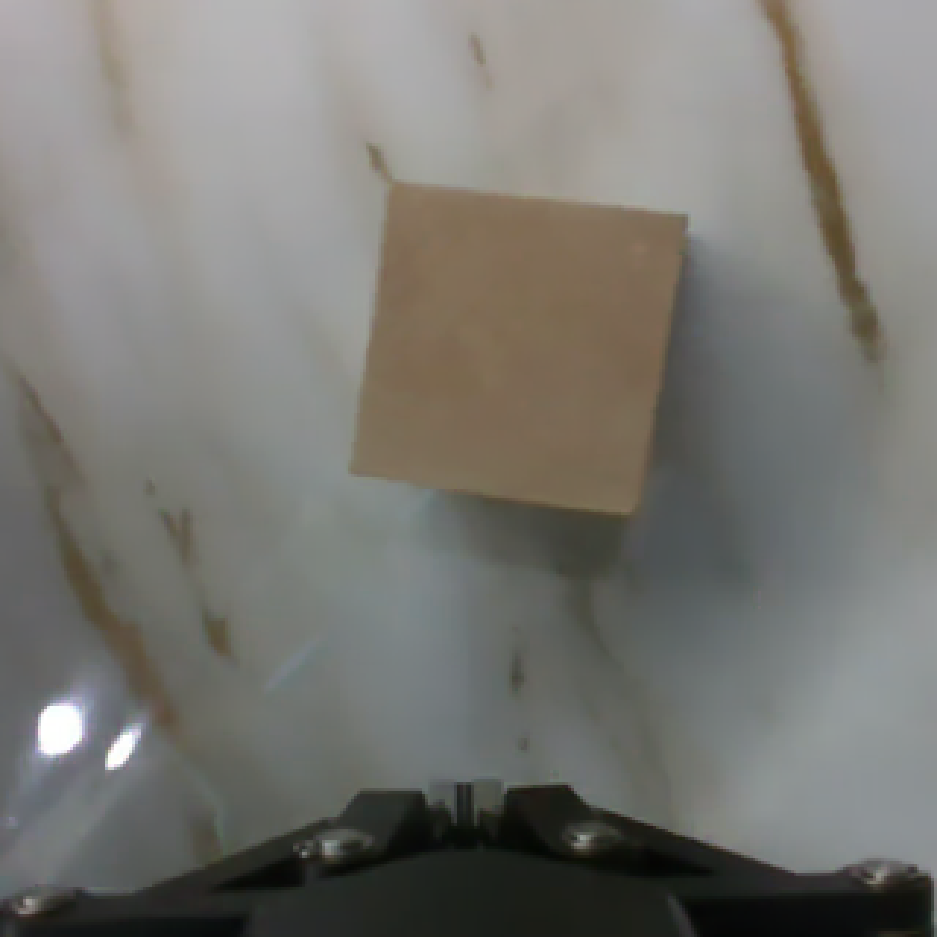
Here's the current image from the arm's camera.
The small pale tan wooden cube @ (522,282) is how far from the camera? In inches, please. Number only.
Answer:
9.7
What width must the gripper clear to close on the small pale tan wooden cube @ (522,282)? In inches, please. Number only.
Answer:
2.2
